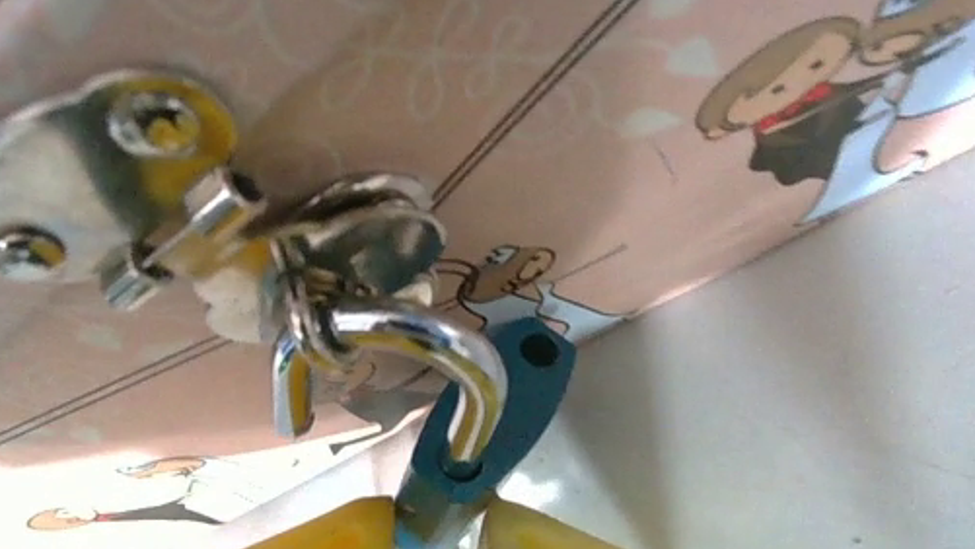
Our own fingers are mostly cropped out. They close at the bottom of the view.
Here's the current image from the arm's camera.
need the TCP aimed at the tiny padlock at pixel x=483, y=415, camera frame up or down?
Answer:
Up
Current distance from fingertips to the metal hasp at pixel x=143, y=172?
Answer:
6.2 cm
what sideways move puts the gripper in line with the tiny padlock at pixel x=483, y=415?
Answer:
Right by 0.4 cm
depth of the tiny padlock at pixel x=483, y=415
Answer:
7.3 cm
